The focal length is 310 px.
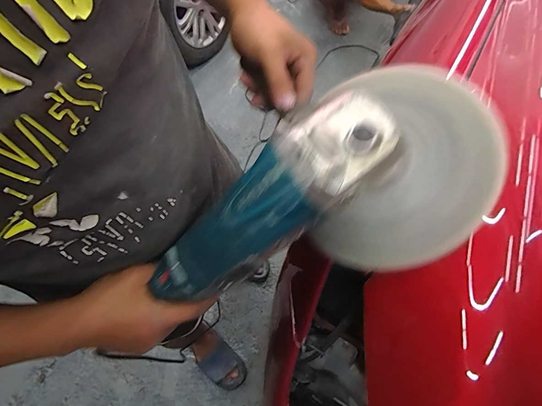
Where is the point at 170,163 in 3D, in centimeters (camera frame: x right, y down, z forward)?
(-9.8, -3.8, 30.3)

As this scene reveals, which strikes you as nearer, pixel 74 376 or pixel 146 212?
pixel 146 212

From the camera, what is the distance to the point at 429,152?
33.1cm

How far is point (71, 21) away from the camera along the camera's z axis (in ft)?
0.59

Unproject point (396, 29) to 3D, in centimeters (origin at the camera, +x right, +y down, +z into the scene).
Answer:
(54.3, -75.0, 133.7)

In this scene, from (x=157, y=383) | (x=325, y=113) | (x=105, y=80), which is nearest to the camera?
(x=105, y=80)

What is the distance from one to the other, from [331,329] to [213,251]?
0.34 metres

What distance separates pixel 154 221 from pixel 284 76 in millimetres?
200

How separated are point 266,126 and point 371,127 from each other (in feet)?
4.15

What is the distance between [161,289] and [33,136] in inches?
7.95

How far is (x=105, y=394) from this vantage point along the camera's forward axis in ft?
3.63

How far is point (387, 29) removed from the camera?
1.48m

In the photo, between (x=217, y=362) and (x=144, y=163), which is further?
(x=217, y=362)

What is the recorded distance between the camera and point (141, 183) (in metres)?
0.28

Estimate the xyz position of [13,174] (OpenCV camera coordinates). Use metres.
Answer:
(-0.158, -0.017, 0.190)

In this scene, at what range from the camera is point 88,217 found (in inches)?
10.36

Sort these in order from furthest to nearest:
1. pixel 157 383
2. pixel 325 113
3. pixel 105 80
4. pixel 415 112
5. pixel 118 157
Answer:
pixel 157 383, pixel 415 112, pixel 325 113, pixel 118 157, pixel 105 80

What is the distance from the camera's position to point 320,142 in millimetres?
284

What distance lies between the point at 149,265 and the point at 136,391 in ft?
3.32

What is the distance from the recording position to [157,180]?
29.5 cm

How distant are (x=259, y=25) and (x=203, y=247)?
231 mm

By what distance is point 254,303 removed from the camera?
1.21 metres
